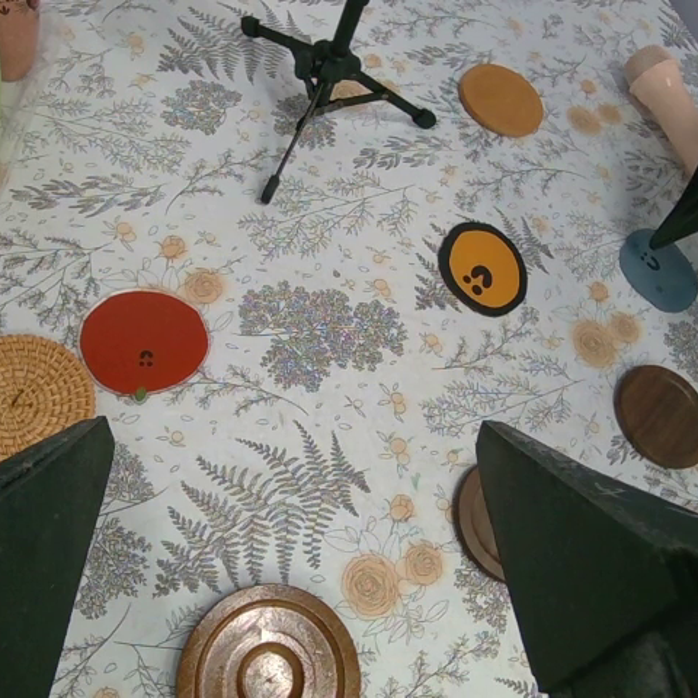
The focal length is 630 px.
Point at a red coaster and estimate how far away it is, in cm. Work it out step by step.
Position in the image: (146, 333)
Edges: (86, 362), (201, 319)
Span in the image = sqrt((201 - 86)^2 + (362 - 319)^2) = 123 px
True span ≈ 8.4 cm
Depth = focal length * true span / span in the image = 630 * 8.4 / 123 = 43.0 cm
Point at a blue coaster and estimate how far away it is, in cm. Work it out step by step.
Position in the image: (659, 272)
Edges: (627, 239), (691, 303)
Span in the image = sqrt((691 - 627)^2 + (303 - 239)^2) = 91 px
True span ≈ 8.3 cm
Depth = focal length * true span / span in the image = 630 * 8.3 / 91 = 57.5 cm
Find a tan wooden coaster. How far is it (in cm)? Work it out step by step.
Position in the image: (269, 643)
Edges: (188, 641), (351, 641)
Span in the image = 351 - 188 = 163 px
True span ≈ 9.8 cm
Depth = focal length * true span / span in the image = 630 * 9.8 / 163 = 37.9 cm
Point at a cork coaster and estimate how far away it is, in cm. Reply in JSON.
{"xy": [13, 393], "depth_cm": 39.5}
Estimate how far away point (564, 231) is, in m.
0.577
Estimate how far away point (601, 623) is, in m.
0.089
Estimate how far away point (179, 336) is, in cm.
44.0
